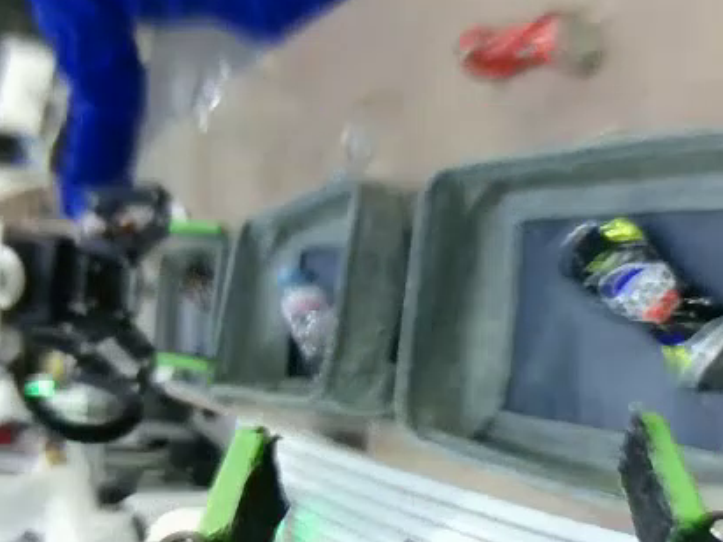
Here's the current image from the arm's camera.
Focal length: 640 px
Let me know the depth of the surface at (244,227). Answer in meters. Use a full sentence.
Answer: From where the picture was taken, the surface at (244,227) is about 0.802 m away.
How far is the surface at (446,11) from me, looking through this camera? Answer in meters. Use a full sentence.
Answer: The distance from the camera to the surface at (446,11) is 0.662 m.
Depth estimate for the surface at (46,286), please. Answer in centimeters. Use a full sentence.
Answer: Relative to the camera, the surface at (46,286) sits at a depth of 40.0 cm.
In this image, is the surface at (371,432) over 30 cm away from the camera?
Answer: yes
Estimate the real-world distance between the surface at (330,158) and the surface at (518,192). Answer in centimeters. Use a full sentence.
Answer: The vector from the surface at (330,158) to the surface at (518,192) has a length of 34.8 cm.
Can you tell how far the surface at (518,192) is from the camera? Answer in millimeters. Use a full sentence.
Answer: The distance from the camera to the surface at (518,192) is 519 mm.
